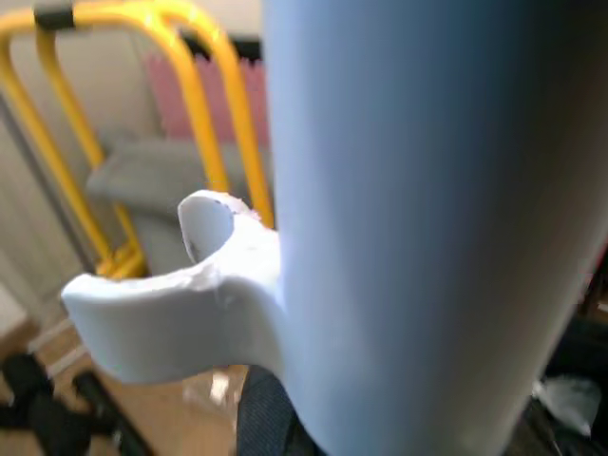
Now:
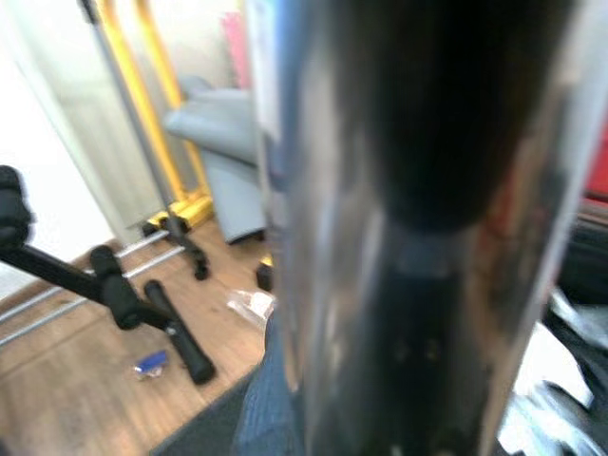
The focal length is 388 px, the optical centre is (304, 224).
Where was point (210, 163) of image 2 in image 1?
[143, 227]
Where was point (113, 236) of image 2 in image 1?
[23, 313]
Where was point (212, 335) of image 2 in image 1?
[166, 432]
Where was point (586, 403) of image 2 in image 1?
out of view
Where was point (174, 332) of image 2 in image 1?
[119, 436]
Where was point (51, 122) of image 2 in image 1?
out of view
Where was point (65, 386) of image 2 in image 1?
out of view
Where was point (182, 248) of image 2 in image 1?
hidden
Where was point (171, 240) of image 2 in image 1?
hidden
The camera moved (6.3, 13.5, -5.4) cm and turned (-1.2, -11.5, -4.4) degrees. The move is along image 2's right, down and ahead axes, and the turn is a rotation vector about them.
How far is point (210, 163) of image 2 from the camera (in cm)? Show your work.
In image 1: (143, 227)
Lens distortion: small
With the camera's turn undone = (143, 227) rotated by (1.2, 11.5, 4.4) degrees = (229, 210)
Disparity in y = 210 − 163 = 47 px
Pixels from centre = 210 − 224 = -14 px
Depth = (focal length × move down − pixels from centre × move ahead) / disparity = (388 × 13.5 − (-14) × (-5.4)) / 47 = (5238 − 75.6) / 47 = 5162.4 / 47 = 109.8 cm
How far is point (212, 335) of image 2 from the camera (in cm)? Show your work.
In image 1: (166, 432)
Lens distortion: small
With the camera's turn undone = (166, 432) rotated by (1.2, 11.5, 4.4) degrees = (236, 404)
Disparity in y = 404 − 335 = 69 px
Pixels from centre = 404 − 224 = 180 px
Depth = (focal length × move down − pixels from centre × move ahead) / disparity = (388 × 13.5 − 180 × (-5.4)) / 69 = (5238 − (-972)) / 69 = 6210 / 69 = 90.0 cm
